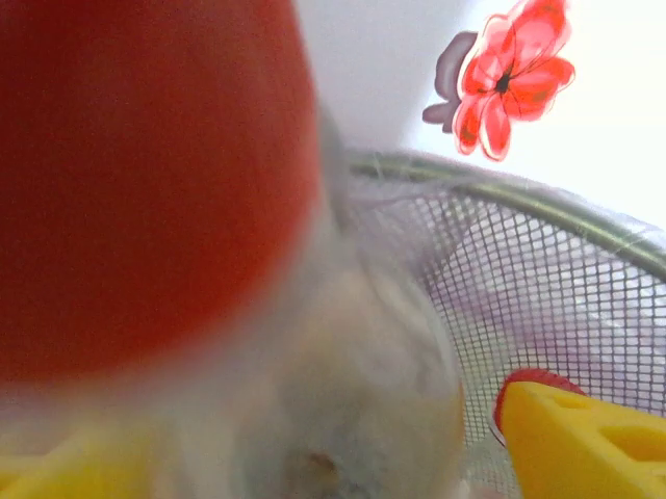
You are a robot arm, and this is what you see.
Operator: Need to know how much deeper the spot at pixel (337, 50) is than the spot at pixel (591, 455). No need to be exact.
Robot: 10 inches
Operator: Estimate, in the real 3D scene, the distance from the spot at pixel (631, 45) to the spot at pixel (647, 112). No need to be exact.
Robot: 2 inches
Operator: I want to know how far the spot at pixel (644, 139) is from the spot at pixel (591, 455). No need to be exact.
Robot: 11 inches
Operator: hey which is further back, the spot at pixel (631, 45) or the spot at pixel (654, 208)
Robot: The spot at pixel (654, 208)
Operator: What's the length of the vector from the spot at pixel (337, 50) to the spot at pixel (654, 208)? No need to be exact.
Robot: 10 inches
Operator: More than 22 inches between the camera and the spot at pixel (644, 139)? (Y/N)
Robot: N
